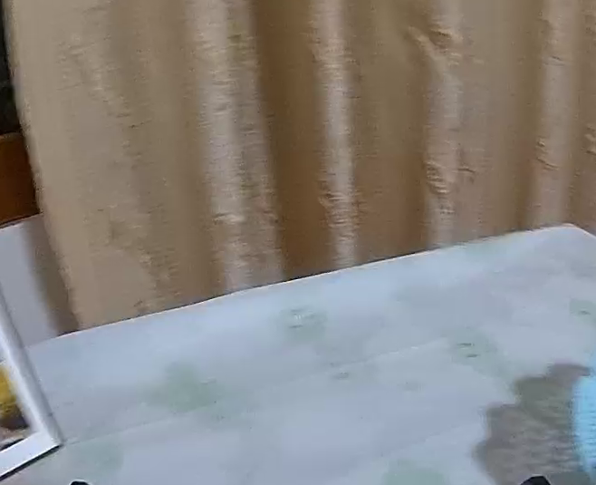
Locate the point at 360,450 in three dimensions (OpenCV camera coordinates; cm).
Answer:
(4.1, 13.2, 33.8)

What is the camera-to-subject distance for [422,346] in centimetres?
43.5

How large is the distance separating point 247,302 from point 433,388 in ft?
0.58

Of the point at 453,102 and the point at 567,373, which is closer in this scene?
the point at 567,373

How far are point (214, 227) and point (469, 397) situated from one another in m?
0.37

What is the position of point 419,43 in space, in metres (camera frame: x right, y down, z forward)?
(0.153, -0.259, 0.676)

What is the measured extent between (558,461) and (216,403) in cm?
24.2

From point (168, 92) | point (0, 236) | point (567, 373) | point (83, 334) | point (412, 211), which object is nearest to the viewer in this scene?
point (567, 373)

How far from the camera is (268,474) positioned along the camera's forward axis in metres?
0.32

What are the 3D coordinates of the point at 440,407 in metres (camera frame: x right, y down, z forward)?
(0.100, 0.113, 0.368)

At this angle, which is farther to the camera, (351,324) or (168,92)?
(168,92)

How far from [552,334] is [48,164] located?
52.9cm

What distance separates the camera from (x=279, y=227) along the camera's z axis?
793 millimetres

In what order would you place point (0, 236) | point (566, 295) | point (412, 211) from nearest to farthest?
1. point (566, 295)
2. point (0, 236)
3. point (412, 211)

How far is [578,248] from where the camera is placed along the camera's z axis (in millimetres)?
584

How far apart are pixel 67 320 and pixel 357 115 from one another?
50.0 cm

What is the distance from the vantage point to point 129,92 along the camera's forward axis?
0.61 meters

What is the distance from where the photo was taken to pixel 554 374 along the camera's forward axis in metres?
0.39

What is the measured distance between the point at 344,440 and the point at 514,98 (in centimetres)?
67.7

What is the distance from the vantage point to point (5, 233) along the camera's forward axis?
672 millimetres

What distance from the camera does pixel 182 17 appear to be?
0.55 metres

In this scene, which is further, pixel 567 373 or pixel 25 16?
pixel 25 16

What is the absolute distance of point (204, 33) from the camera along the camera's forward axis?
546 mm
